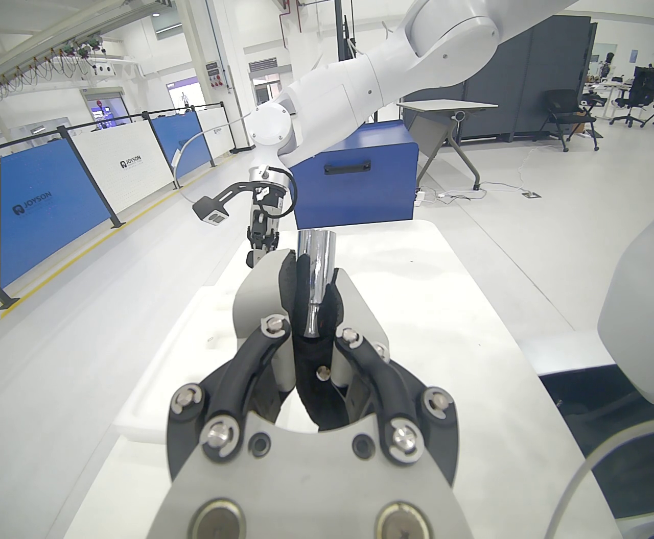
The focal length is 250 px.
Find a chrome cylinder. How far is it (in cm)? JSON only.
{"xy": [317, 244], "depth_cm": 12.9}
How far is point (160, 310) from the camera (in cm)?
155.7
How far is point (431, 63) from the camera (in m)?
0.309
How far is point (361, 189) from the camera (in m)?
0.767
